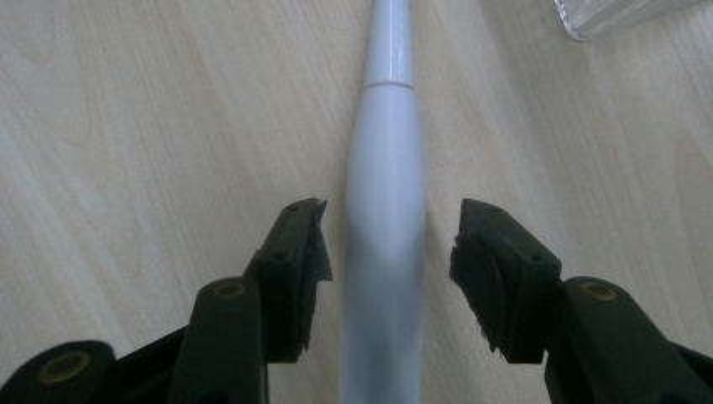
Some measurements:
Looking through the camera, the white toothbrush near column 382, row 219 is about 0.093 meters away.
Depth comparison of pixel column 396, row 216 and pixel column 607, row 327: the farther is pixel column 396, row 216.
Of pixel column 483, row 244 and pixel column 137, row 322, the shallower in depth is pixel column 483, row 244.
Pixel column 254, row 27 has a depth from the camera of 0.122 meters.
Seen from the camera, pixel column 681, row 246 lies at a depth of 0.130 meters.
As far as I can tell, pixel column 411, row 339 is 0.095 meters from the camera.
The white toothbrush near column 382, row 219 and pixel column 483, row 244 sit about 0.025 meters from each other.
